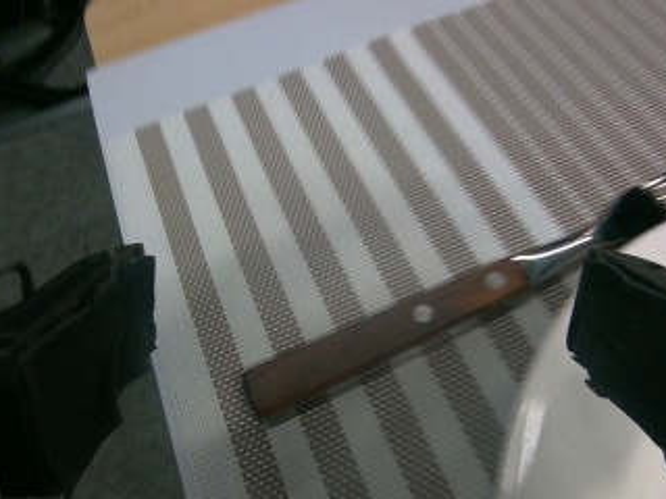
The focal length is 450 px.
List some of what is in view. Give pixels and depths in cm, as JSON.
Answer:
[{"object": "wooden-handled fork", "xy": [398, 321], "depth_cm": 14.9}]

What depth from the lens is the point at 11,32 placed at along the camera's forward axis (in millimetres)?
1042

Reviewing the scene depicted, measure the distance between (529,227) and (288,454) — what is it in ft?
0.378

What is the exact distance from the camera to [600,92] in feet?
0.636

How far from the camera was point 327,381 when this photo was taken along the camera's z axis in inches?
5.64

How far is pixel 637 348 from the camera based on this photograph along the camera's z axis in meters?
0.079

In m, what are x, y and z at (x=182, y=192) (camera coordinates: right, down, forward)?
(-0.061, -0.023, 0.181)

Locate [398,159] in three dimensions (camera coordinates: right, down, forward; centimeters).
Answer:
(2.6, -3.6, 18.4)

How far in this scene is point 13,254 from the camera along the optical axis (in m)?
0.879

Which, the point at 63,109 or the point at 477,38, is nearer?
the point at 477,38

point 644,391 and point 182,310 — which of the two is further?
point 182,310

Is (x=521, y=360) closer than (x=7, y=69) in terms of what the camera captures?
Yes

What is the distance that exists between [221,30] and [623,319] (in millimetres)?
215

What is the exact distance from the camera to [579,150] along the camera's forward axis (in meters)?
0.181

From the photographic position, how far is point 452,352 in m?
0.149

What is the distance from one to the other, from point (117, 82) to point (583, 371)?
8.66 inches

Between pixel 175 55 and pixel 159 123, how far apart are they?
0.043m

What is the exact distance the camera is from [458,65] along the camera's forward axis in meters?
0.204
